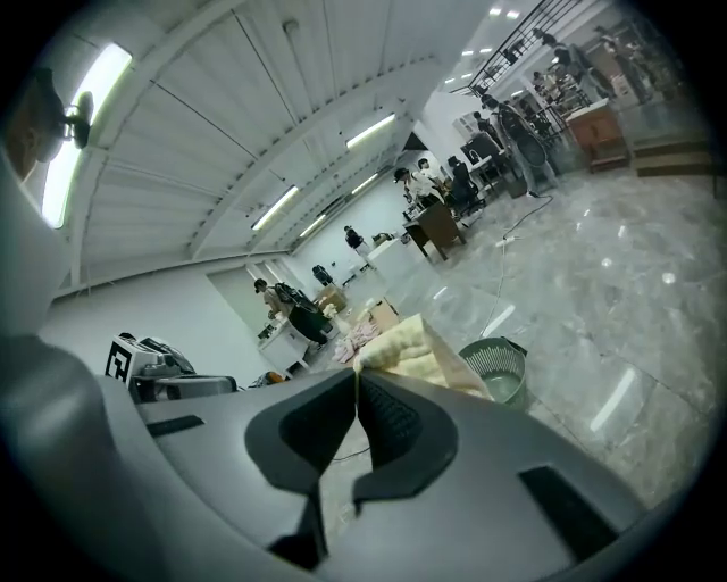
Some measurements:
| dist the round green basket at <502, 364> to the cream cloth at <423, 347> | 0.97 m. |
| the round green basket at <502, 364> depth value | 0.68 m. |
| farther one between the cream cloth at <423, 347> and the spot at <352, 214> | The spot at <352, 214>. |
| true distance the spot at <393, 284> to the spot at <482, 188> | 3.17 m. |
| camera depth of the spot at <281, 151> | 1.96 m. |
| depth of the spot at <336, 355> | 1.17 m. |
